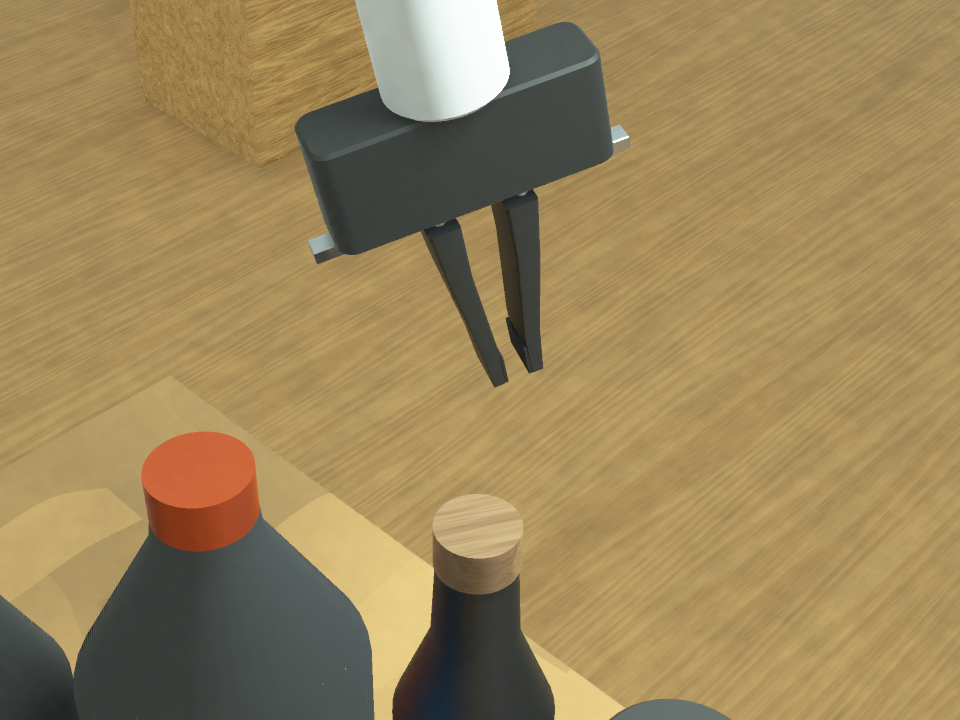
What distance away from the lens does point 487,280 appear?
2.338m

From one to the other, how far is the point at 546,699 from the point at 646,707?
0.059 metres

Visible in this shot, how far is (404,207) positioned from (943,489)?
1574mm

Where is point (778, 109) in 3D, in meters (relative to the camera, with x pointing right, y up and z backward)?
(0.538, 0.452, -2.763)

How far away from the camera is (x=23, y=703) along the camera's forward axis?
0.481 m

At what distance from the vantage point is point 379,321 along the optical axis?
2253 millimetres

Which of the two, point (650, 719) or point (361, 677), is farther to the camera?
point (650, 719)

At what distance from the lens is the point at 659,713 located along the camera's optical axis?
59.3cm

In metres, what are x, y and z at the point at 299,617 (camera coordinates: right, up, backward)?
(-0.051, -0.072, -0.429)

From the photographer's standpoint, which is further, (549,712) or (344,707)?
(549,712)

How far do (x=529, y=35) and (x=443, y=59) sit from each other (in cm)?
6.2

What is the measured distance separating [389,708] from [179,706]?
0.325 metres

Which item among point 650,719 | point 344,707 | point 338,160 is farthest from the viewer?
point 650,719

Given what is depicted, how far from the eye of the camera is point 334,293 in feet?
7.562

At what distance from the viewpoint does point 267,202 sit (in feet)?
8.187

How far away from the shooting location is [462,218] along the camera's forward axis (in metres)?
2.469

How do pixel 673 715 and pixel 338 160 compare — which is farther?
pixel 673 715

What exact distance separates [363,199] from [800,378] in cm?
168.2

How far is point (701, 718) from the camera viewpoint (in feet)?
1.940

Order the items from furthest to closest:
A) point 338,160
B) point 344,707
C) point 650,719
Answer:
point 650,719 > point 338,160 > point 344,707

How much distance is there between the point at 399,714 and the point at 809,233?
6.587 feet

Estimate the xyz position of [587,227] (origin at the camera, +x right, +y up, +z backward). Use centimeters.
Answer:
(17.2, 21.2, -245.6)

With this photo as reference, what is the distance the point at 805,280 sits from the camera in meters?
2.353
